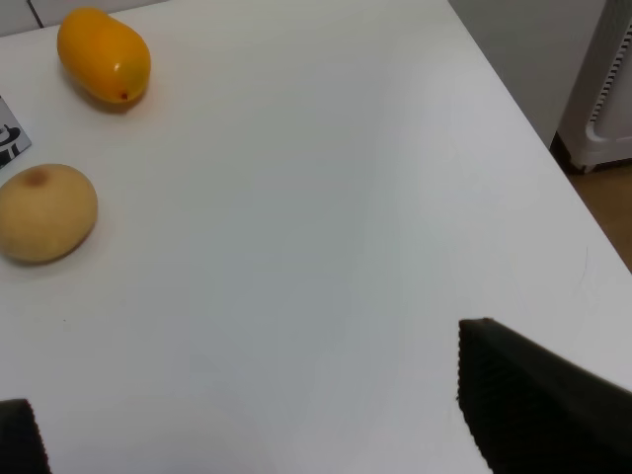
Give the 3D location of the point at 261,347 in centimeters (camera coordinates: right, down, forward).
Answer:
(-3.5, 6.7, 36.8)

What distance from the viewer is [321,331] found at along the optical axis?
37.3 cm

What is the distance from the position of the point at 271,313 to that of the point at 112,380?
0.102 metres

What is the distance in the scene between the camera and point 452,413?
0.338m

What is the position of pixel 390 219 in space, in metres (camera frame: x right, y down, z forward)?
(0.051, -0.013, 0.426)

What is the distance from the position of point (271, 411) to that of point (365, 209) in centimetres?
16.1

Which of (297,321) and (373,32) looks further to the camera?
(373,32)

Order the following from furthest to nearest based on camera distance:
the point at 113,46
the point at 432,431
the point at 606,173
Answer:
the point at 606,173 → the point at 113,46 → the point at 432,431

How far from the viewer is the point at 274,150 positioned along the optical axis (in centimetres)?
47.5

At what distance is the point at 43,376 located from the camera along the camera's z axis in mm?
360

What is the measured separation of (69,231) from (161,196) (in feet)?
0.237

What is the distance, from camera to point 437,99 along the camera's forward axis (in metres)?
0.504

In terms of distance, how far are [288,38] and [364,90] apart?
105 millimetres

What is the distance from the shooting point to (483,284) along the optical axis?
388 mm

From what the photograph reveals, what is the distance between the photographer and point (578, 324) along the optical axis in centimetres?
36.8

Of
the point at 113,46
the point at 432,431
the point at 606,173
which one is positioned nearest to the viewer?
the point at 432,431

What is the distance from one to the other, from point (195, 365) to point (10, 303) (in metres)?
0.133

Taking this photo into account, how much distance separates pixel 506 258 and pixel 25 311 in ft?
1.030

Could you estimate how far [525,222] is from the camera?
16.46 inches

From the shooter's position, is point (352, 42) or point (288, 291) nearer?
point (288, 291)

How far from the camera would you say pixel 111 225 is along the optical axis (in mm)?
433

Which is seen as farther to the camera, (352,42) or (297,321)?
(352,42)

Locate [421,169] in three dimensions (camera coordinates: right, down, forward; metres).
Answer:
(0.078, -0.052, 0.455)
